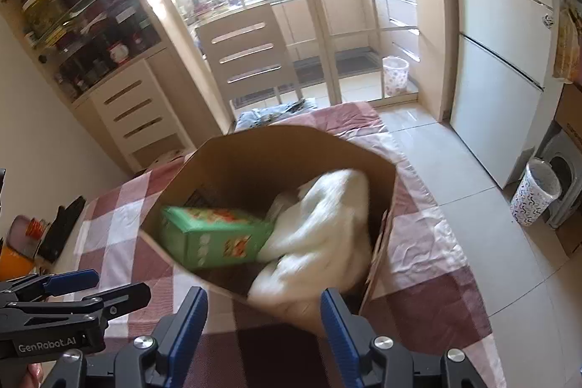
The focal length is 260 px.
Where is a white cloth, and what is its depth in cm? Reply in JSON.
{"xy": [317, 246], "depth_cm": 19.9}
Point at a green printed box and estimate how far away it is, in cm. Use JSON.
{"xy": [201, 237], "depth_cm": 22.3}
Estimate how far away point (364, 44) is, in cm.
191.2
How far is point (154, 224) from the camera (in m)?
0.260
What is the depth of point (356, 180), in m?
0.222
